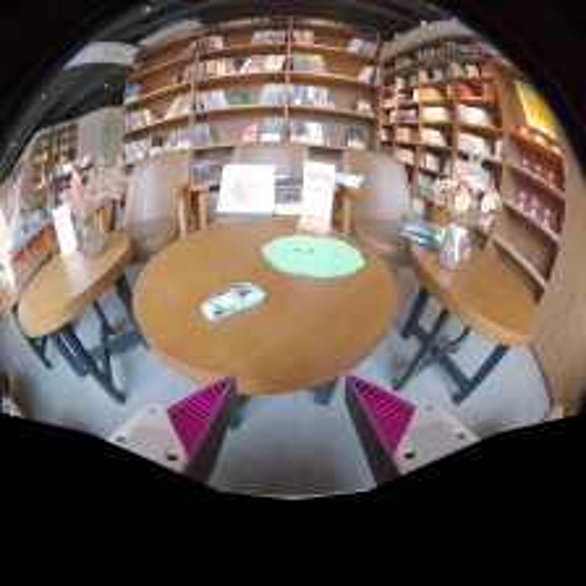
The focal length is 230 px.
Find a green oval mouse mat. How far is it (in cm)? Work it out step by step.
Pixel: (315, 257)
Endpoints: (265, 256), (362, 256)
Size in pixels = 362 - 265 = 97 px
Actual size ~ 24.8 cm
Distance from the camera = focal length * actual size / size in pixels = 230 * 24.8 / 97 = 58.8 cm
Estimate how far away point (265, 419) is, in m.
0.724
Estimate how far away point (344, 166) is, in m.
1.188
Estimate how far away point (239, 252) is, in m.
0.561
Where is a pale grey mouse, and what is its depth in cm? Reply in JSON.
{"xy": [234, 302], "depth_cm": 38.4}
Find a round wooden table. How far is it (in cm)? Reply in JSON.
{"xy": [302, 336], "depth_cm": 35.2}
